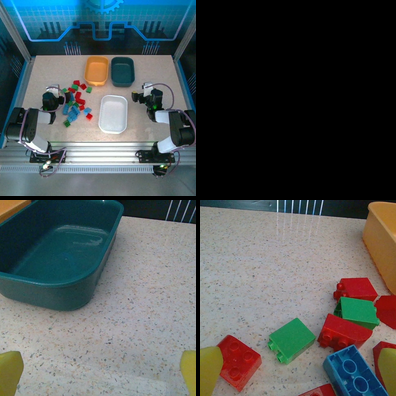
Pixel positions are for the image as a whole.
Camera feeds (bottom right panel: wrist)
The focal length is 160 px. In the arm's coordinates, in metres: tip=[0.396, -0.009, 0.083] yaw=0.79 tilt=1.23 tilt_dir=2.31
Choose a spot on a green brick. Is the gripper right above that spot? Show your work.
Green brick: at (291, 340)
Spot straight below the gripper: (290, 387)
Offset right in the image ≈ -0.003 m
Offset up in the image ≈ 0.040 m
Image right, in the arm's axes = (cos(yaw), sin(yaw)) = (cos(0.79), sin(0.79)) = (0.704, 0.710)
Image up, in the arm's axes = (-sin(yaw), cos(yaw)) = (-0.710, 0.704)
Move = offset right × image right + offset up × image up = -0.003 × (0.704, 0.710) + 0.040 × (-0.710, 0.704) = (-0.031, 0.026) m
New position = tip + move = (0.396, -0.009) + (-0.031, 0.026) = (0.365, 0.017) m
Length of the move = √((-0.031)² + 0.026²) = 0.040 m
Lined up (within 0.02 m)? 0.040 ≥ 0.02, so no
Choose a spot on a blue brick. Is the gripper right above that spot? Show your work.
Blue brick: at (352, 373)
Spot straight below the gripper: (290, 387)
Offset right in the image ≈ 0.052 m
Offset up in the image ≈ 0.008 m
Image right, in the arm's axes = (cos(yaw), sin(yaw)) = (cos(0.79), sin(0.79)) = (0.704, 0.710)
Image up, in the arm's axes = (-sin(yaw), cos(yaw)) = (-0.710, 0.704)
Move = offset right × image right + offset up × image up = 0.052 × (0.704, 0.710) + 0.008 × (-0.710, 0.704) = (0.031, 0.043) m
New position = tip + move = (0.396, -0.009) + (0.031, 0.043) = (0.427, 0.034) m
Length of the move = √(0.031² + 0.043²) = 0.053 m
Lined up (within 0.02 m)? 0.053 ≥ 0.02, so no
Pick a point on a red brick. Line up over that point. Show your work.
Red brick: at (239, 361)
Spot straight below the gripper: (290, 387)
Offset right in the image ≈ -0.047 m
Offset up in the image ≈ 0.014 m
Image right, in the arm's axes = (cos(yaw), sin(yaw)) = (cos(0.79), sin(0.79)) = (0.704, 0.710)
Image up, in the arm's axes = (-sin(yaw), cos(yaw)) = (-0.710, 0.704)
Move = offset right × image right + offset up × image up = -0.047 × (0.704, 0.710) + 0.014 × (-0.710, 0.704) = (-0.043, -0.024) m
New position = tip + move = (0.396, -0.009) + (-0.043, -0.024) = (0.353, -0.033) m
Length of the move = √((-0.043)² + (-0.024)²) = 0.049 m
Lined up before moving (within 0.02 m)? 0.049 ≥ 0.02, so no
